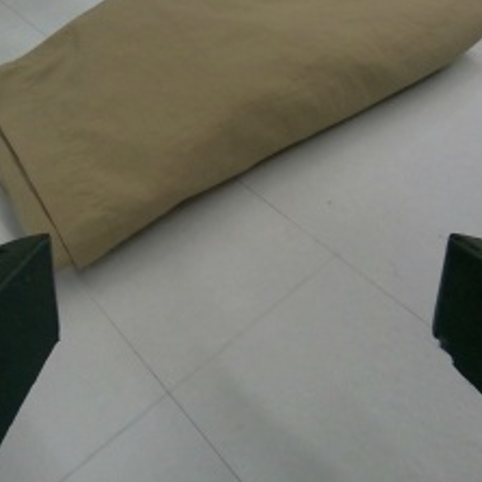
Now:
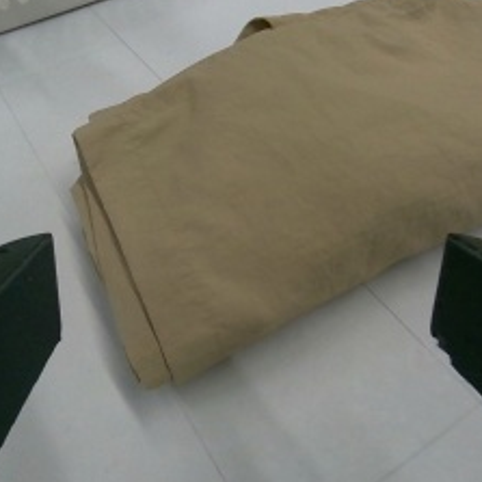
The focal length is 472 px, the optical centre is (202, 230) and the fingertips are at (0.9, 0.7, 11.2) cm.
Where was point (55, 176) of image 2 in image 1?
out of view
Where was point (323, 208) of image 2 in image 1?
[186, 108]
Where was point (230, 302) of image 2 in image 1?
[114, 189]
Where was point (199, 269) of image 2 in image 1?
[87, 166]
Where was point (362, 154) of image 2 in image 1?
[217, 64]
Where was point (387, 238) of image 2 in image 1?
[245, 129]
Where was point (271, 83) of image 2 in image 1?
[141, 20]
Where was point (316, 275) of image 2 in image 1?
[186, 161]
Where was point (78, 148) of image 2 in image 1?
out of view
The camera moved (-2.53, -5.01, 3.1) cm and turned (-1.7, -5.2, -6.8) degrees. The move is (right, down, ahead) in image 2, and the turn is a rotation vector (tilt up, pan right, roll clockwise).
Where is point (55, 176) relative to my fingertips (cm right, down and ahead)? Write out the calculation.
Match in image 1: out of view, so can't triangulate
Depth ≈ 25.7 cm
Right of the camera = (x - centre x) × depth / focal length = (55 - 202) × 25.7 / 472 = -8.0 cm
Down from the camera = (y - centre y) × depth / focal length = (176 - 230) × 25.7 / 472 = -2.9 cm
Offset = (right, down, depth) - fingertips = (-8.0, -2.9, 25.7) - (0.9, 0.7, 11.2) = (-8.9, -3.6, 14.5) cm
Between the fingers? no
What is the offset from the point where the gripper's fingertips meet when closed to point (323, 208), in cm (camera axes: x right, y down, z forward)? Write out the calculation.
Match in image 1: (186, 108)
Lens distortion: small
Without the rotation = (186, 108) rotated by (1.7, 5.2, 6.8) degrees = (244, 94)
Shift in y = 94 - 208 = -114 px
Pixels from centre = 94 - 230 = -136 px
Depth = (focal length × move down - pixels from centre × move ahead) / shift = (472 × (-5.01) - (-136) × 3.1) / (-114) = (-2364.72 - (-421.6)) / (-114) = -1943.12 / (-114) = 17.0 cm
Right of the camera = (x - centre x) × depth / focal length = (323 - 202) × 17.0 / 472 = 4.4 cm
Down from the camera = (y - centre y) × depth / focal length = (208 - 230) × 17.0 / 472 = -0.8 cm
Offset = (right, down, depth) - fingertips = (4.4, -0.8, 17.0) - (0.9, 0.7, 11.2) = (3.5, -1.5, 5.8) cm
Between the fingers? no
